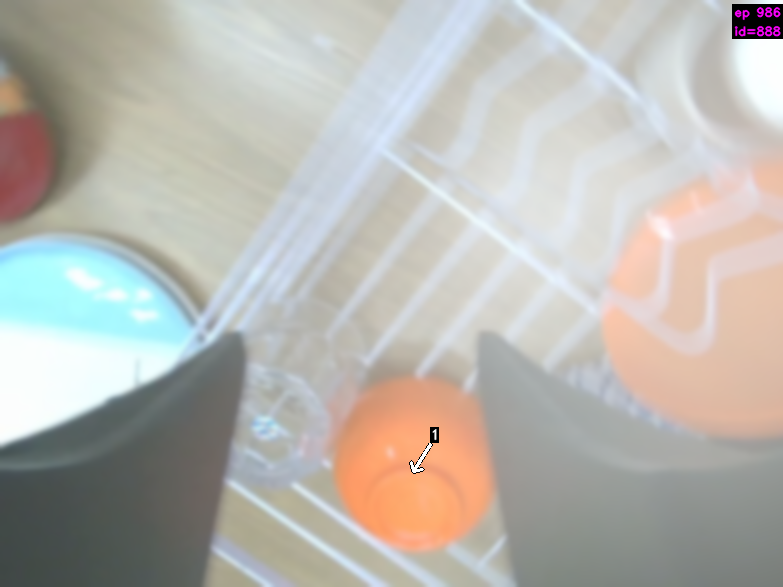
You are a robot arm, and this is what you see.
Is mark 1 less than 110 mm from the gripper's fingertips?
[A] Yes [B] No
[B]
